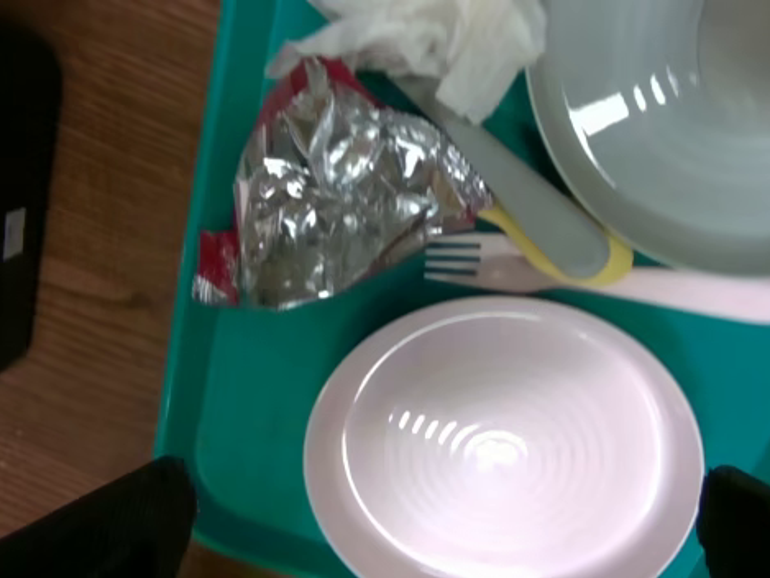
Measuring sideways from the pinkish white plate seen at (503, 444), which edge of the frame, right or left, could a ruler reach in the shortest distance?
Right.
Drag the pinkish white plate seen at (503, 444) horizontally toward the nearest side edge of the frame. Which of its sides is at the front, right or left?
Right.
